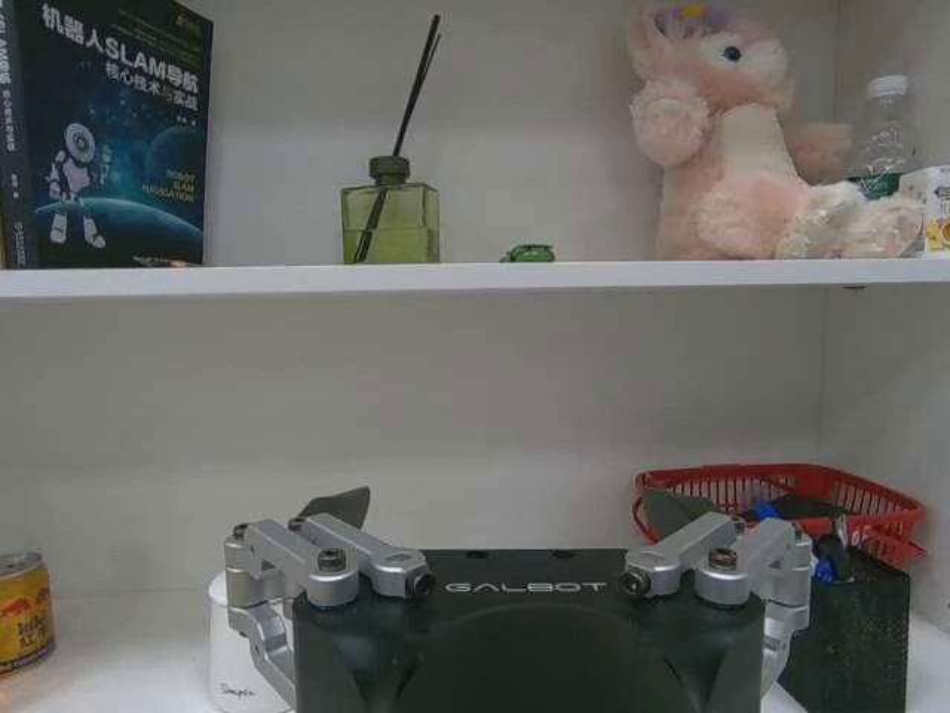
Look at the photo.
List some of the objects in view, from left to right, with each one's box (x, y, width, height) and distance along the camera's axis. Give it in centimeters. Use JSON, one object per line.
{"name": "blue book", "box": [0, 0, 212, 269], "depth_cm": 48.9}
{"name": "white mug", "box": [208, 572, 81, 141], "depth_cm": 44.8}
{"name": "green glass diffuser bottle", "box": [341, 156, 98, 108], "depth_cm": 57.8}
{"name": "small green figurine", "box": [502, 245, 55, 18], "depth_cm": 52.1}
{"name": "pink plush toy", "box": [631, 6, 291, 254], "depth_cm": 55.0}
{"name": "red plastic basket", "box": [634, 465, 292, 102], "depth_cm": 52.7}
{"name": "black pen holder", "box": [779, 548, 131, 165], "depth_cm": 43.0}
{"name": "clear plastic bottle", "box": [849, 76, 68, 123], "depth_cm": 55.1}

